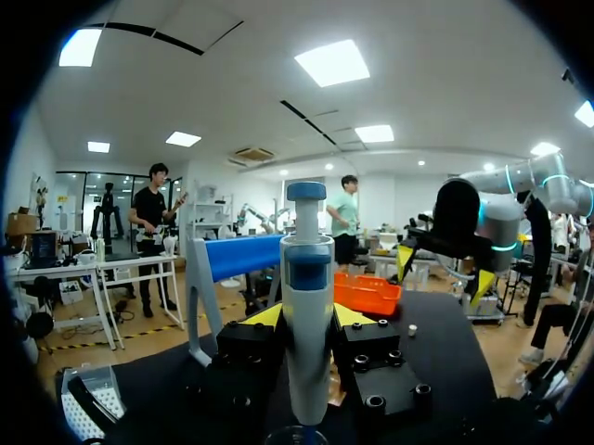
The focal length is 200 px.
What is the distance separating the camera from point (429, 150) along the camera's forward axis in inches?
122.17

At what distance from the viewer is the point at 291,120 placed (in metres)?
2.711

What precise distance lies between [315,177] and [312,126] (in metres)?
2.951

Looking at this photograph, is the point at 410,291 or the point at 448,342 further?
the point at 410,291

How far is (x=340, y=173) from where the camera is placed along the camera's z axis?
5397 mm

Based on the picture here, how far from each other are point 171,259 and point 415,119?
348.3 cm

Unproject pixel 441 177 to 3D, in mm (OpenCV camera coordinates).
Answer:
(3642, -1482, 4282)

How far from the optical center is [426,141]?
2.904m

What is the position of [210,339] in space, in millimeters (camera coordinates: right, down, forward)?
(-247, 276, 408)

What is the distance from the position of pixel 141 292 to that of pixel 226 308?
1.072 meters

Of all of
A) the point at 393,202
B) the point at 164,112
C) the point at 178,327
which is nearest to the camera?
the point at 178,327

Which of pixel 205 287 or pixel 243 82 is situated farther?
pixel 243 82

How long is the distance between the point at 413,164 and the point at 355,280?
4.403 metres

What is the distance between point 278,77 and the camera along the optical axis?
1665mm

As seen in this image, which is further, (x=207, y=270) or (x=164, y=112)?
(x=164, y=112)

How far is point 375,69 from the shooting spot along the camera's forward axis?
1423mm

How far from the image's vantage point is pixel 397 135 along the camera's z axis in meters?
2.925

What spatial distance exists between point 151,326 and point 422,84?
12.780 ft

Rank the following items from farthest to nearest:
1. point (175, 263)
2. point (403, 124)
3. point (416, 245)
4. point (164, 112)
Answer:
1. point (175, 263)
2. point (403, 124)
3. point (164, 112)
4. point (416, 245)

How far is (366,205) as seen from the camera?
205.96 inches

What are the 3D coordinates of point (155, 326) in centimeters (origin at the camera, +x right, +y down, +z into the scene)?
(-152.6, 95.7, 138.1)

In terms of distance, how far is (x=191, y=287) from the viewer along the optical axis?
0.942ft

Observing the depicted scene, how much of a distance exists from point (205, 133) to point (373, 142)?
10.273 feet
